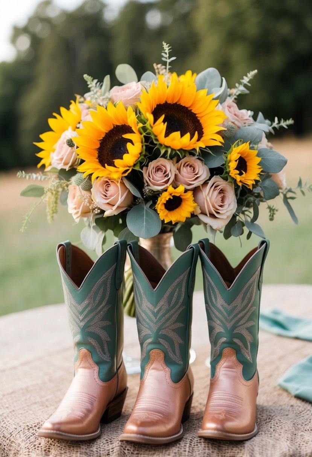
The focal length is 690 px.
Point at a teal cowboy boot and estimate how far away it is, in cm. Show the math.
Position in the image: (163, 346)
Endpoints: (154, 258), (159, 443)
Size in pixels = √((159 − 154)² + (443 − 258)²) = 185 px
Real size ≈ 28.5 cm
Depth = focal length × real size / size in pixels = 690 × 28.5 / 185 = 106.3 cm
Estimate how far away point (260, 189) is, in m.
1.127
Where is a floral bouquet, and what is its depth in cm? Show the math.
Position in the image: (160, 157)
Endpoints: (20, 173), (286, 159)
Size in pixels = √((286 − 20)² + (173 − 159)²) = 266 px
Real size ≈ 42.2 cm
Depth = focal length × real size / size in pixels = 690 × 42.2 / 266 = 109.5 cm
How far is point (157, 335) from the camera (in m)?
1.065
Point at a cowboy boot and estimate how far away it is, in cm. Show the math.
Position in the image: (231, 341)
Endpoints: (222, 253), (230, 438)
Size in pixels = √((230 − 222)² + (438 − 253)²) = 185 px
Real size ≈ 28.7 cm
Depth = focal length × real size / size in pixels = 690 × 28.7 / 185 = 107.0 cm
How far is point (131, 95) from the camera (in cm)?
111.8
